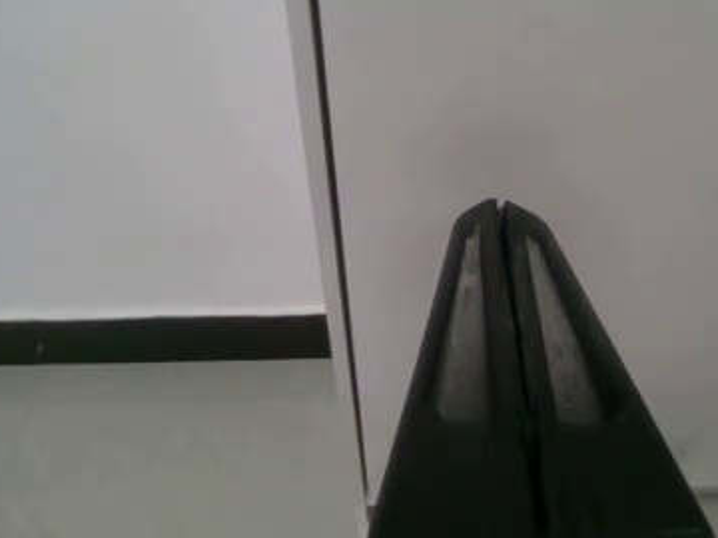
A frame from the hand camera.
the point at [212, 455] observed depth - 755 millimeters
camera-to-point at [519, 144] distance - 302 millimeters
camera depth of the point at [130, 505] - 724 millimeters
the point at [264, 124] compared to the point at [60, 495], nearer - the point at [264, 124]
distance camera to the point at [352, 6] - 262 millimeters
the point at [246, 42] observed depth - 576 millimeters
